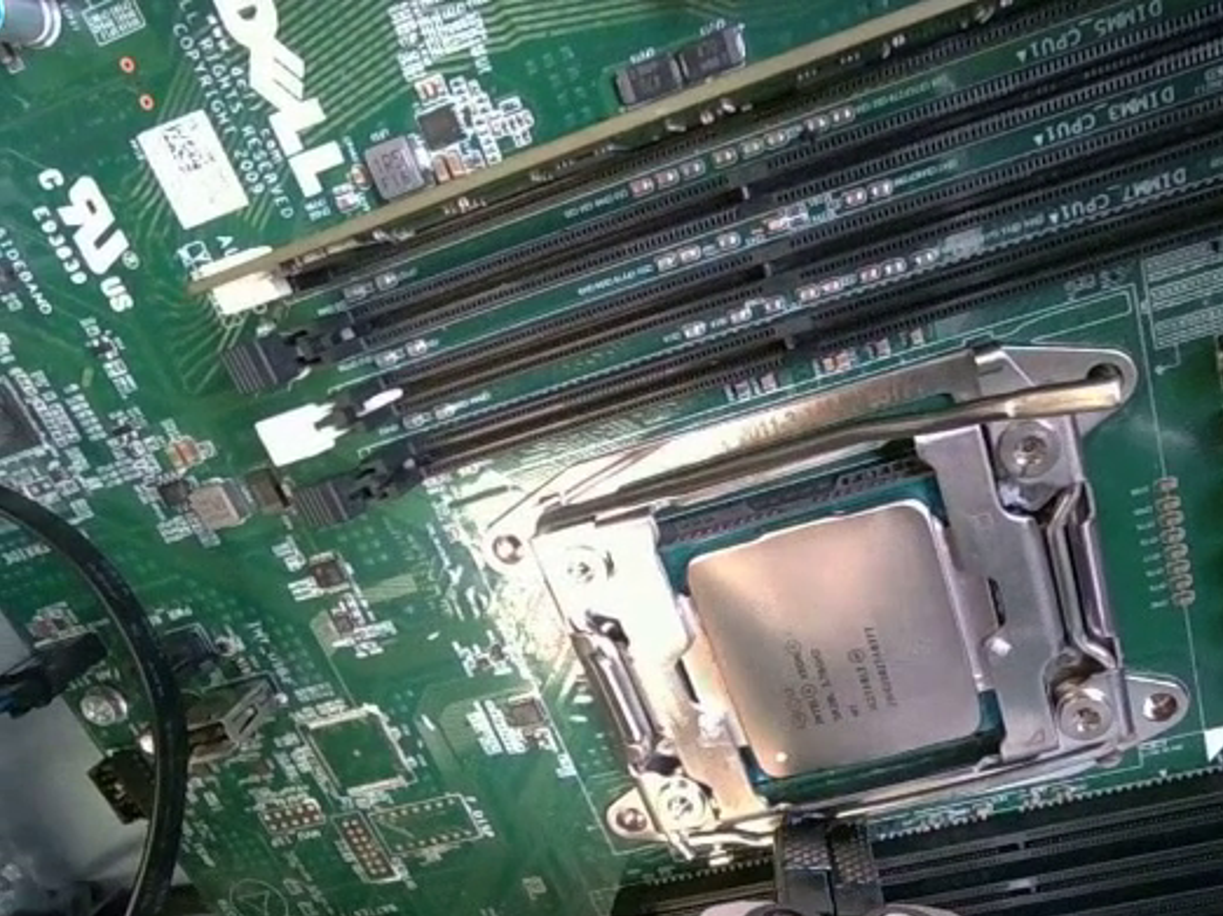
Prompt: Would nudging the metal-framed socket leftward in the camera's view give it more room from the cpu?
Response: no

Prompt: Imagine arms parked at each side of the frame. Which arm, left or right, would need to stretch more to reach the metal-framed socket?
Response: left

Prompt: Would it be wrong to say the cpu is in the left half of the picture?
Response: yes

